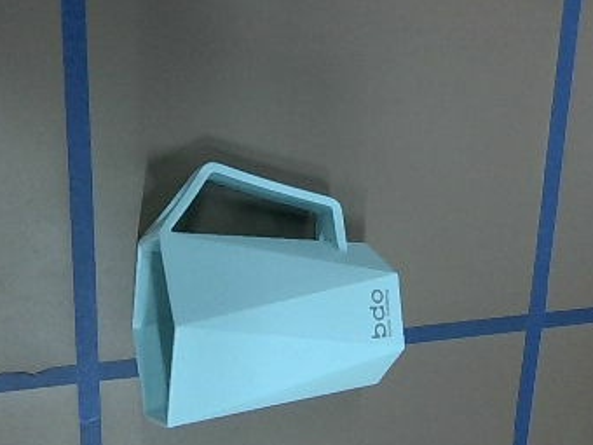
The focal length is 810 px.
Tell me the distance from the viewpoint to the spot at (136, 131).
The spot at (136, 131) sits about 35.5 centimeters away.

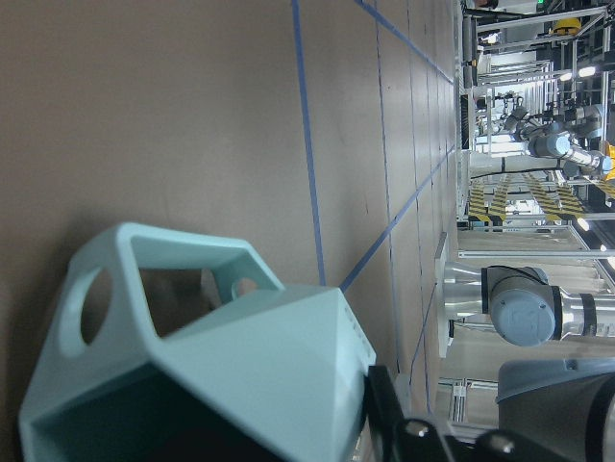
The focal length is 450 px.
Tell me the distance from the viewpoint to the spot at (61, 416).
The spot at (61, 416) sits about 10.9 centimeters away.

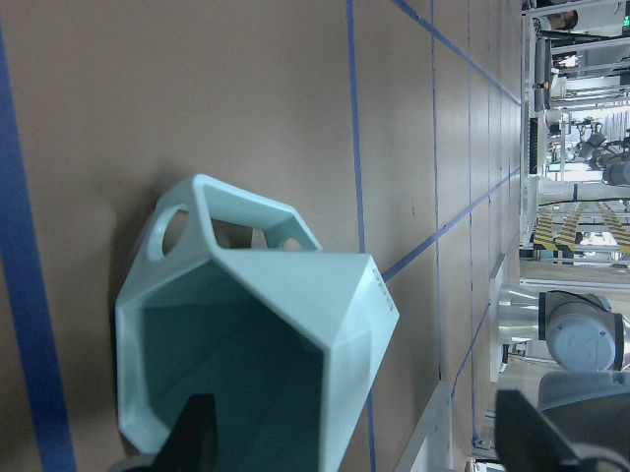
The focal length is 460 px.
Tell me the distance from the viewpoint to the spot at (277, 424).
The spot at (277, 424) sits about 18.1 centimeters away.

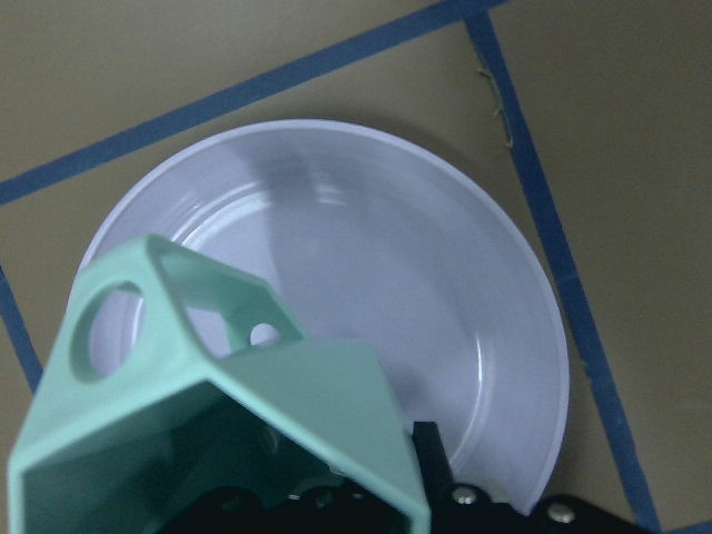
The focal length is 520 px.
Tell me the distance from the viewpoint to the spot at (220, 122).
The spot at (220, 122) sits about 22.2 centimeters away.

